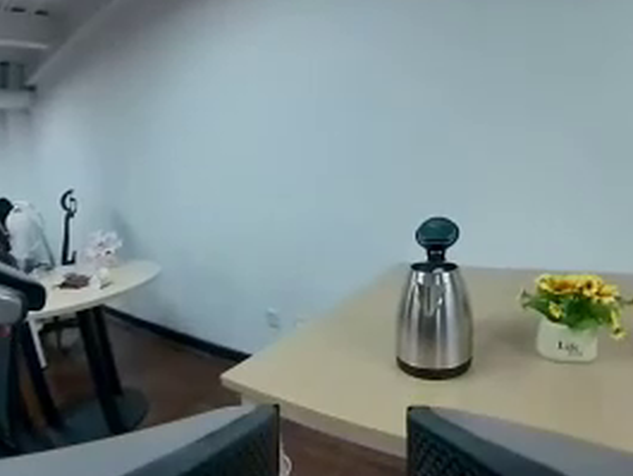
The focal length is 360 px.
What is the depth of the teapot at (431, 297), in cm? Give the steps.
Actual span ~ 12.4 cm
Edges: (400, 297), (466, 297)
Apparent span = 466 - 400 = 66 px
Depth = focal length * actual span / apparent span = 360 * 12.4 / 66 = 67.6 cm
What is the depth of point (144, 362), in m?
2.30
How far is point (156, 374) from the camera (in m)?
2.15
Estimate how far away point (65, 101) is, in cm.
312.3
